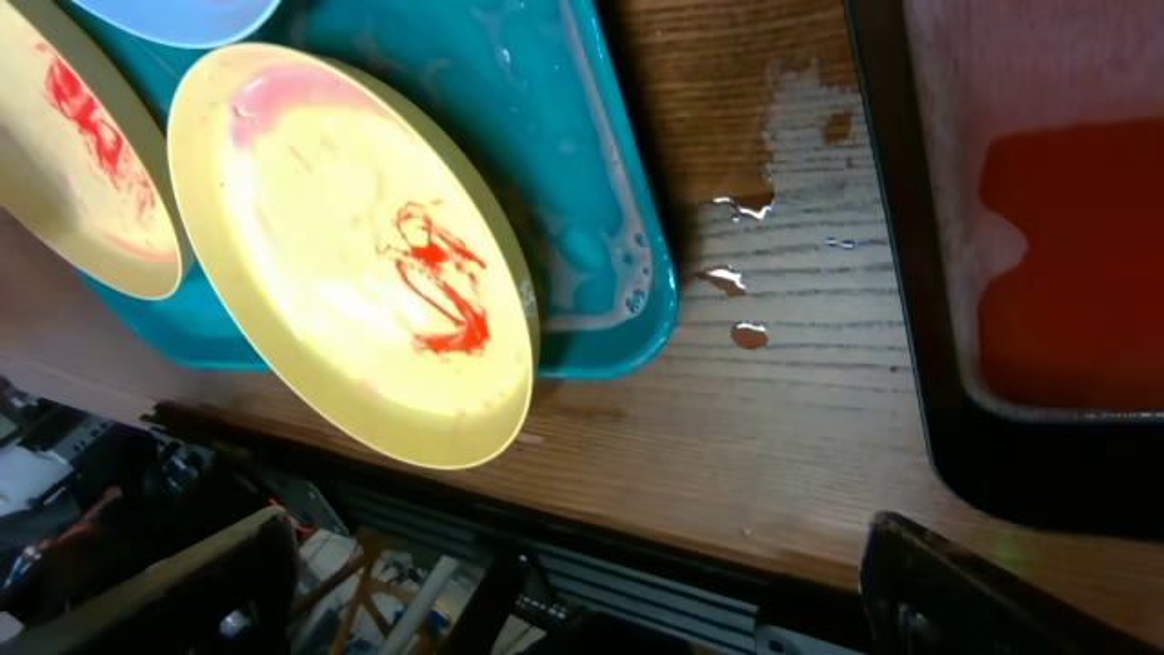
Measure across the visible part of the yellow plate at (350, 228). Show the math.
Actual span ≈ 17.8 cm
Opposite edges: (211, 54), (505, 445)
Apparent span = √((505 - 211)² + (445 - 54)²) = 489 px
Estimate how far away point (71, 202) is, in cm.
35.2
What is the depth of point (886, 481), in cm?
21.8
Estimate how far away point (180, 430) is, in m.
0.488
